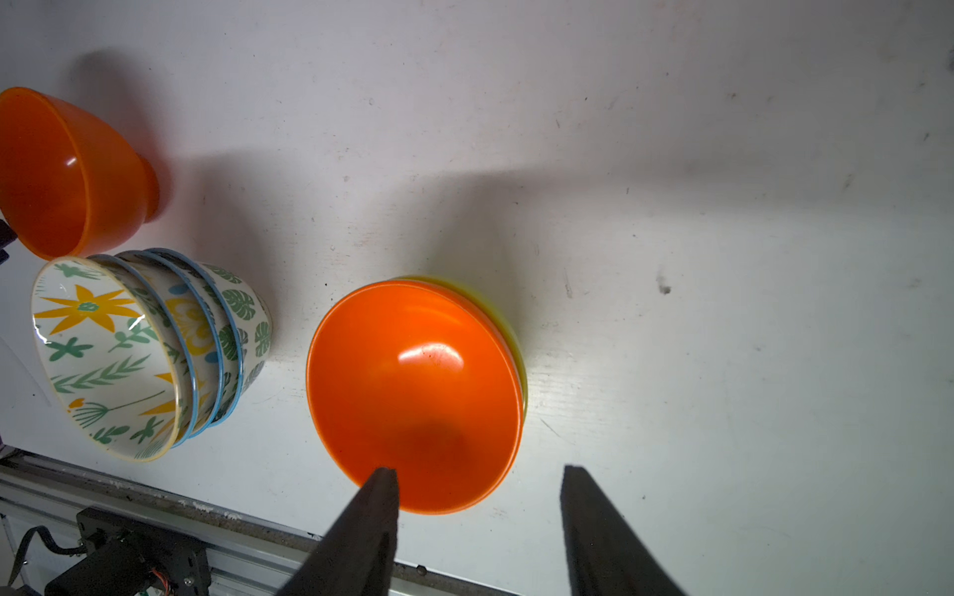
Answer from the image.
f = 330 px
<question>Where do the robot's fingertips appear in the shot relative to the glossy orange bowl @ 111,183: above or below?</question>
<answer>Below.</answer>
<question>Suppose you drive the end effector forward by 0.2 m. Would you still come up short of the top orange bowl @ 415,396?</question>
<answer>No.</answer>
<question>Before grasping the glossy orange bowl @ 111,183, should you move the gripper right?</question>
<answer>No.</answer>
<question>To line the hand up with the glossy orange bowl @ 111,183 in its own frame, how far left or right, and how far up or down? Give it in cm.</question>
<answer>26 cm left and 5 cm up.</answer>
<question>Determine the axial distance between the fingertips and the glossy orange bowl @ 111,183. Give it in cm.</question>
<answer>18 cm.</answer>
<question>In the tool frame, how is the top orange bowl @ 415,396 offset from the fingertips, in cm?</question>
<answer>4 cm left, 6 cm down and 10 cm forward.</answer>
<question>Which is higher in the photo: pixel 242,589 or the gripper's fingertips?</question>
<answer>The gripper's fingertips.</answer>
